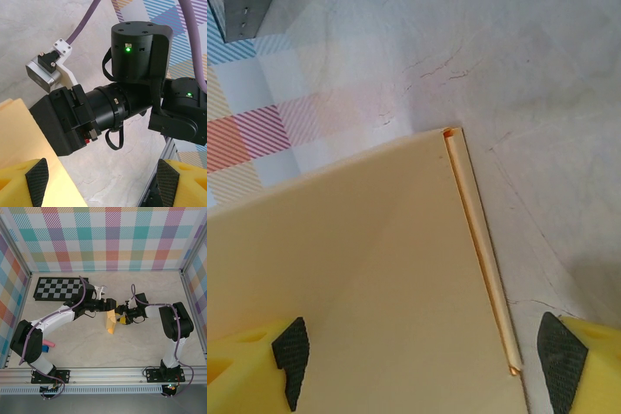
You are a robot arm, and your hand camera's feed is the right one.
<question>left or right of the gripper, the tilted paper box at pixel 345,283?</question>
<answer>Left, that's it.</answer>
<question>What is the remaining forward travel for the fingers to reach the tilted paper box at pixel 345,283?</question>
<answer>Roughly 0.7 in ahead of the tips.</answer>
